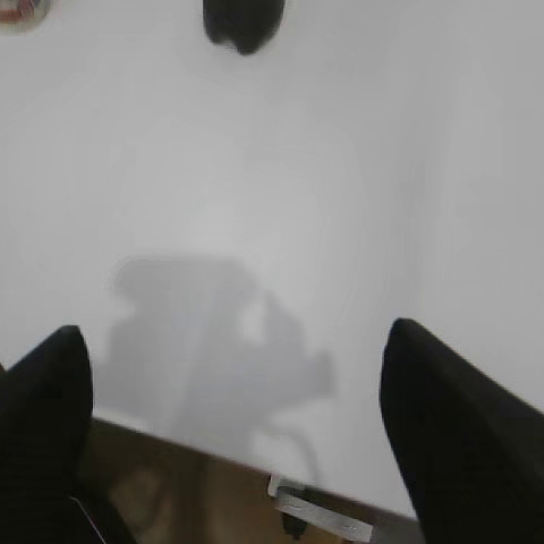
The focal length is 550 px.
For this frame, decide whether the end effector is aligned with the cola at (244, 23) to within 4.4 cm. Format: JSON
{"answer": false}
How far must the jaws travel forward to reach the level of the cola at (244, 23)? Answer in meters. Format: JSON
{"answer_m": 0.353}
